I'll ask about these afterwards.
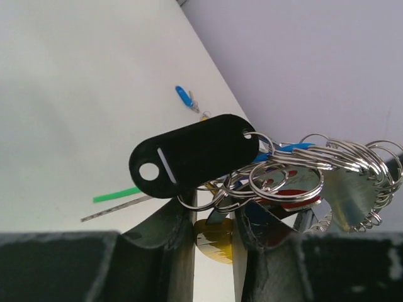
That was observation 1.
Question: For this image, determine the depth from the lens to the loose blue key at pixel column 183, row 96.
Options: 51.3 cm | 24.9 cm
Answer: 51.3 cm

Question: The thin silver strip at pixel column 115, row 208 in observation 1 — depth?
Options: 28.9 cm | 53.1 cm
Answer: 28.9 cm

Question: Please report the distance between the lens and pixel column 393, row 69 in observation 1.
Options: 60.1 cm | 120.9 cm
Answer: 60.1 cm

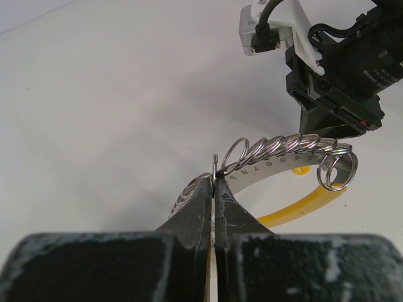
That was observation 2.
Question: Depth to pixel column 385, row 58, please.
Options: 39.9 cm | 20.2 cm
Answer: 20.2 cm

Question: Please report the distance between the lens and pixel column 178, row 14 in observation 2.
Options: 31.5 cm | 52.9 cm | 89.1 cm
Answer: 52.9 cm

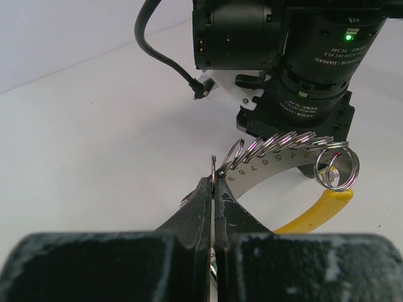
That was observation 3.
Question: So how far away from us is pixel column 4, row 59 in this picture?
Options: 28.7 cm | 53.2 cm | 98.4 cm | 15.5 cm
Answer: 53.2 cm

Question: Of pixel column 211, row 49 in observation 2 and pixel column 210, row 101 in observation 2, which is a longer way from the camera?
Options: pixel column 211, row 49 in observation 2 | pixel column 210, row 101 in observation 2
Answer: pixel column 211, row 49 in observation 2

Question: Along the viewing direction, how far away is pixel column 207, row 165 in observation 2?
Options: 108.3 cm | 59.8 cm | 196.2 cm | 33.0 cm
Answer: 33.0 cm

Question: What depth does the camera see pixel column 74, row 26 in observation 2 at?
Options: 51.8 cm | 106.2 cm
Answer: 51.8 cm

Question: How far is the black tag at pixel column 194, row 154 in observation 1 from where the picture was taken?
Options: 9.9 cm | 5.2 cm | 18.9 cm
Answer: 9.9 cm

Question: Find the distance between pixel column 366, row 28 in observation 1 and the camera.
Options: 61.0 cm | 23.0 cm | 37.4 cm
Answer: 61.0 cm

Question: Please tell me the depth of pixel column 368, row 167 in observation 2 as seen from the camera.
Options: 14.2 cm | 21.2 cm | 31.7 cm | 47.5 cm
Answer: 31.7 cm

